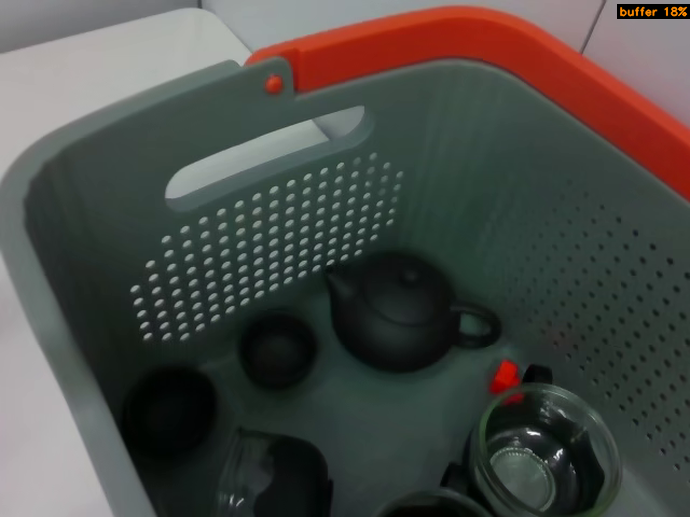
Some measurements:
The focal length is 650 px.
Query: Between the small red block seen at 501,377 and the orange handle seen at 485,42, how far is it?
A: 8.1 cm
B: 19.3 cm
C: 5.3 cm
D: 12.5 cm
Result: B
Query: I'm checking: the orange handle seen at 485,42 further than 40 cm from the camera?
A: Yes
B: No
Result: B
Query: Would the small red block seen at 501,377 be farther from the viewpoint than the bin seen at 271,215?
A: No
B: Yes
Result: B
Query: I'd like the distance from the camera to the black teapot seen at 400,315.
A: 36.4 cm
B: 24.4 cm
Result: A
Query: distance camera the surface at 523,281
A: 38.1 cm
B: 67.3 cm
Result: A
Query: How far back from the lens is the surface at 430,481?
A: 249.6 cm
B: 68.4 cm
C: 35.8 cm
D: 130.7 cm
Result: C
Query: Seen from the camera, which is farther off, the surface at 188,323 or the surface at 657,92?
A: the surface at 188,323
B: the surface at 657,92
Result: A
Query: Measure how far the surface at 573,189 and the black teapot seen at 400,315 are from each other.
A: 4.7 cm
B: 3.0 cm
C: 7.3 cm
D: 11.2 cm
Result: D
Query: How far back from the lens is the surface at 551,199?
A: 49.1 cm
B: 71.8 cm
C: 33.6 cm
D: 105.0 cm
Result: C
